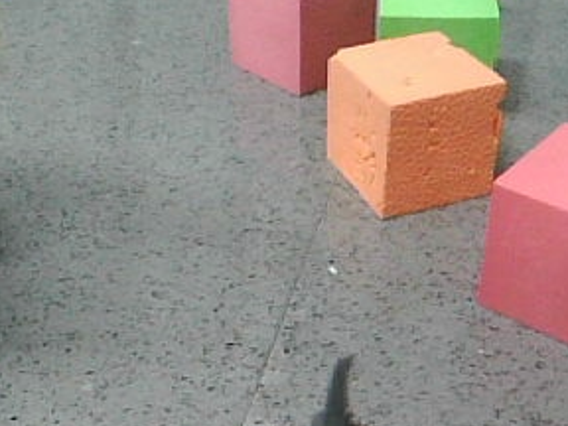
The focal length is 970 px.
Camera-to-point at (58,389) range? Report lengths in cm. -> Roughly 36.4cm
Camera-to-point at (482,162) range? Report lengths in cm. -> Roughly 45.6cm
What distance separates the point at (340,83) from the camera? Report lengths in cm. -> Roughly 46.1cm
Out of the point at (545,208) and the point at (30,62), which is closer in? -> The point at (545,208)
What's the spatial distance between the point at (182,68) and the point at (545,208)? Report lengths in cm. -> Roughly 29.2cm
Tell me the distance from the viewpoint to the point at (182,68). Report lengths in cm. -> Roughly 58.8cm
Guess how far the point at (395,194) is from the lens. Report lengths in cm. -> Roughly 44.7cm
